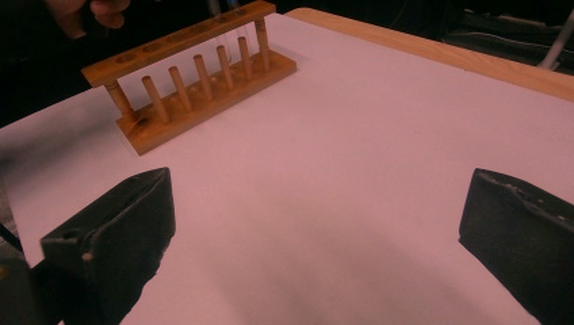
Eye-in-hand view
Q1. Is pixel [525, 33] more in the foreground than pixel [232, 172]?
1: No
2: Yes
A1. 1

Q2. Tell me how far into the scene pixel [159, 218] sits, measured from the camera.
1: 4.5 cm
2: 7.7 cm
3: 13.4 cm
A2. 2

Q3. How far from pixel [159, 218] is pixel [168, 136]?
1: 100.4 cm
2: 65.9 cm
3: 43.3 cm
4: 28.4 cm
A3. 4

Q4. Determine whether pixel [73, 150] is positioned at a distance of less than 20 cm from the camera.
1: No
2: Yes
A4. 1

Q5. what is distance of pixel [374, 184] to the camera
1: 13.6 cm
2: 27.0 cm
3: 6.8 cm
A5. 2

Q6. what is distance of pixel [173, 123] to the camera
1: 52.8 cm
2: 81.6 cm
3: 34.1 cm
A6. 3

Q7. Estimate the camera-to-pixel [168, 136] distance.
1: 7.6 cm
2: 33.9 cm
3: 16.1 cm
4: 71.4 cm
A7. 2

